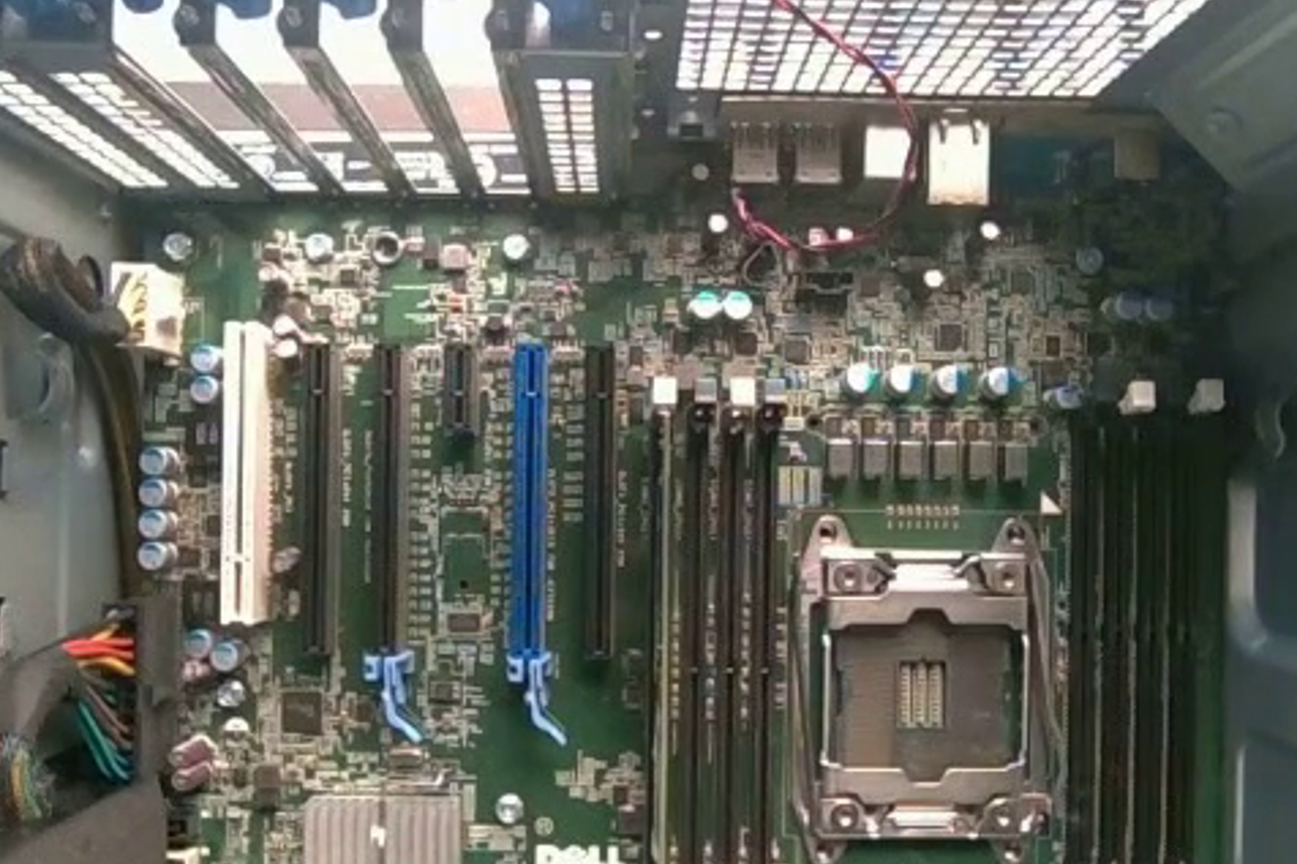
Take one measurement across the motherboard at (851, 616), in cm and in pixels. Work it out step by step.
True span ~ 30.7 cm
Endpoints: (185, 625), (1218, 612)
Apparent span = sqrt((1218 - 185)**2 + (625 - 612)**2) = 1033 px
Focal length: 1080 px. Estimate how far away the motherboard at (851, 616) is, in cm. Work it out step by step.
Distance from the camera = focal length * true span / apparent span = 1080 * 30.7 / 1033 = 32.1 cm
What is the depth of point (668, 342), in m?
0.32
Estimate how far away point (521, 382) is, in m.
0.31
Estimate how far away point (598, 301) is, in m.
0.32
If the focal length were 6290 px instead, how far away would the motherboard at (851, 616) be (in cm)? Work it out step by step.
Distance from the camera = focal length * true span / apparent span = 6290 * 30.7 / 1033 = 186.9 cm
